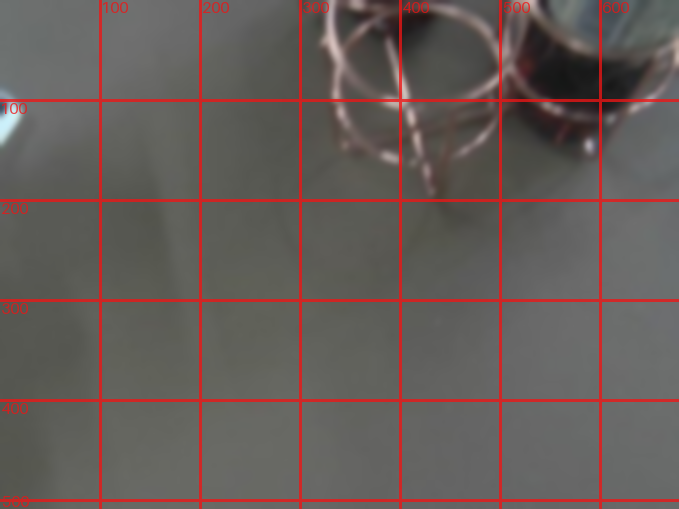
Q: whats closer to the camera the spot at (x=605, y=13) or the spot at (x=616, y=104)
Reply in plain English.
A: The spot at (x=605, y=13), it seems.
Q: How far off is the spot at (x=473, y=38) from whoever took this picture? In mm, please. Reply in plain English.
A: 468 mm or so.
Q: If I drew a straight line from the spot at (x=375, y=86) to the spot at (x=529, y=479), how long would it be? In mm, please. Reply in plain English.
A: Best guess: 221 mm.
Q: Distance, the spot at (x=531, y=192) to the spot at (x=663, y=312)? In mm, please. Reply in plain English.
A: Estimated: 89 mm.
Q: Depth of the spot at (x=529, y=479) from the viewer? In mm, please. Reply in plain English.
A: Its depth is about 410 mm.
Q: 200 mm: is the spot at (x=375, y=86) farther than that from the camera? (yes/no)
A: Yes
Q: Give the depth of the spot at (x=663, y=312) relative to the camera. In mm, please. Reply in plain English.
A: Roughly 427 mm from the viewpoint.
